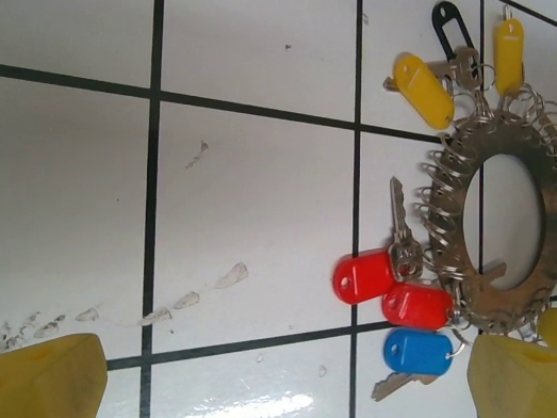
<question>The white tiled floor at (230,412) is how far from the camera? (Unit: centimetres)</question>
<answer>Approx. 17.5 centimetres</answer>
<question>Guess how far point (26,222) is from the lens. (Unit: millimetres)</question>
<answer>Approx. 139 millimetres</answer>
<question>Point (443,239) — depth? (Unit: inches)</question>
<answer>Approx. 9.3 inches</answer>
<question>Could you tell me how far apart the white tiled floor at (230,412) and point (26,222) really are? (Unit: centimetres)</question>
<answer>Approx. 10.8 centimetres</answer>
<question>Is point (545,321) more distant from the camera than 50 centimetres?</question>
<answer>No</answer>
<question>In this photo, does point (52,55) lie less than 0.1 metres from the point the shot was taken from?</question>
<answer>No</answer>
